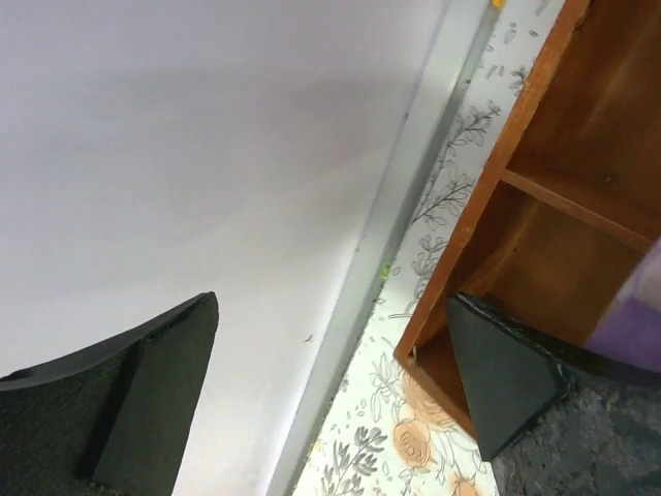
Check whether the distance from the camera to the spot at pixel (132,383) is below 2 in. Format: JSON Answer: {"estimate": false}
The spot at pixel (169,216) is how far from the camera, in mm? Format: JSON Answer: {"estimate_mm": 165}
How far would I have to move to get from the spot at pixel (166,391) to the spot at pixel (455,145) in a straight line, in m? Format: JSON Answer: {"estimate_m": 0.157}
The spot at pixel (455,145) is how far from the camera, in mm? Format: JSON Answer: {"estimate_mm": 188}
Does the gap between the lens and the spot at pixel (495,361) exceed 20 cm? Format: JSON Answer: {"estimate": false}
